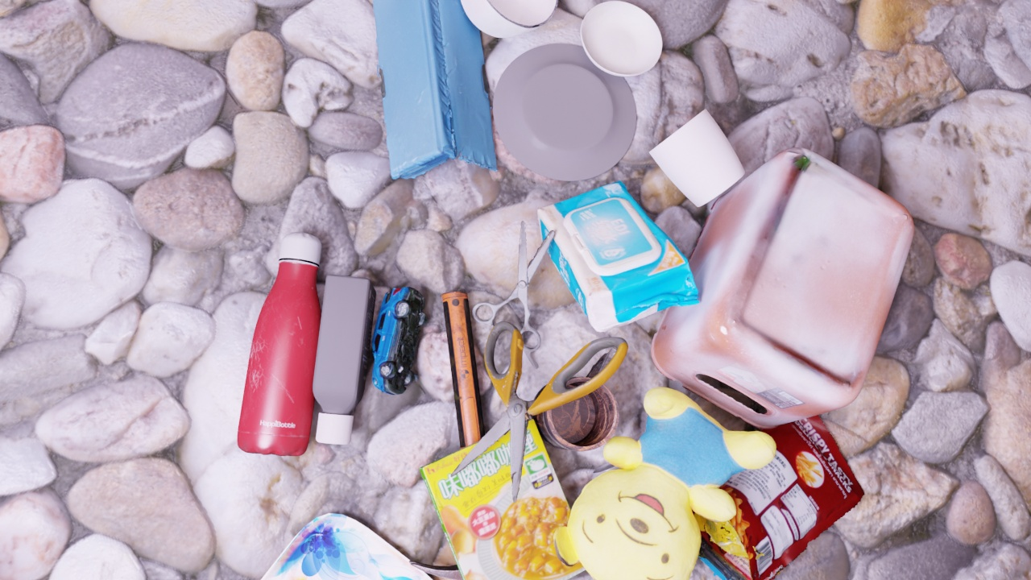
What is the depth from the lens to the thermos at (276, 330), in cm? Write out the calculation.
Edge pixels: (303, 233), (270, 454)
Real size across the view ≈ 24.0 cm
Size in pixels = √((303 − 270)² + (454 − 233)²) = 223 px
Focal length ≈ 740 px
Depth = focal length × real size ÷ size in pixels = 740 × 24.0 ÷ 223 = 79.6 cm
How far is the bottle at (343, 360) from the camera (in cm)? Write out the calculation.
Edge pixels: (351, 276), (331, 444)
Real size across the view ≈ 18.1 cm
Size in pixels = √((351 − 331)² + (444 − 276)²) = 169 px
Depth = focal length × real size ÷ size in pixels = 740 × 18.1 ÷ 169 = 79.3 cm
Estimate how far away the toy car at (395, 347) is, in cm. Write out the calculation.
Edge pixels: (406, 286), (387, 393)
Real size across the view ≈ 12.1 cm
Size in pixels = √((406 − 387)² + (393 − 286)²) = 109 px
Depth = focal length × real size ÷ size in pixels = 740 × 12.1 ÷ 109 = 82.1 cm
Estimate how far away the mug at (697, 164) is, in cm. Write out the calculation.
Edge pixels: (676, 130), (724, 192)
Real size across the view ≈ 9.4 cm
Size in pixels = √((724 − 676)² + (192 − 130)²) = 78 px
Depth = focal length × real size ÷ size in pixels = 740 × 9.4 ÷ 78 = 89.2 cm
